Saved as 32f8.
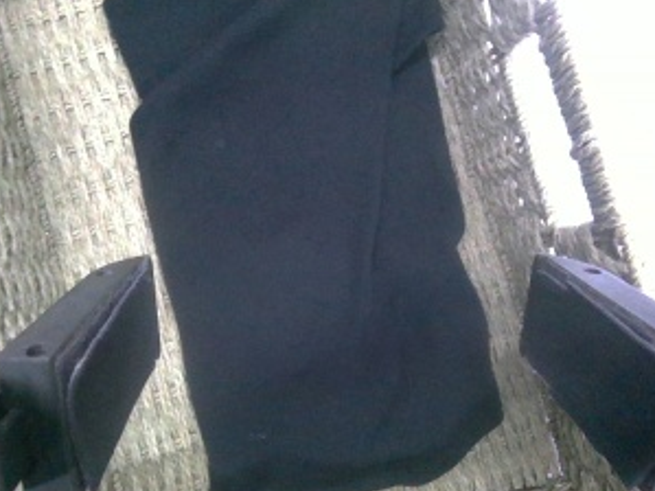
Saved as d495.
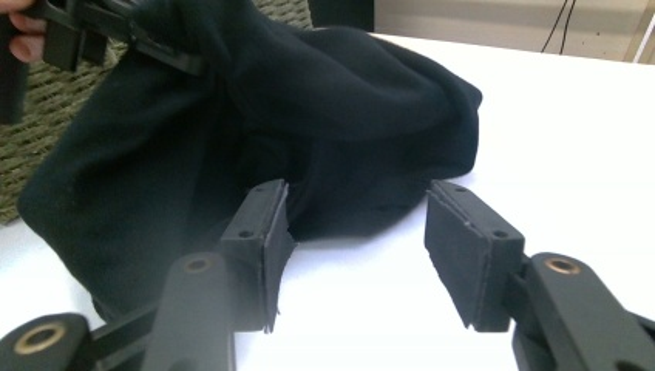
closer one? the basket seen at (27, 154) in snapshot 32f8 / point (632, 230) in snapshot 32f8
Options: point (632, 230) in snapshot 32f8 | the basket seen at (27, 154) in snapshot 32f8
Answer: point (632, 230) in snapshot 32f8
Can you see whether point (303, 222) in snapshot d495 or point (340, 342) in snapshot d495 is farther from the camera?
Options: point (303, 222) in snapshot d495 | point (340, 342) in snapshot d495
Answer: point (303, 222) in snapshot d495
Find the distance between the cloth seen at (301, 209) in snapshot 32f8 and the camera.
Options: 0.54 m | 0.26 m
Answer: 0.26 m
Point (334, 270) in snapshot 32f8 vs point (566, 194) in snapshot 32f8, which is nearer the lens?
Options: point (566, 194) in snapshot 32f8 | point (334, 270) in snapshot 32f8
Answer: point (566, 194) in snapshot 32f8
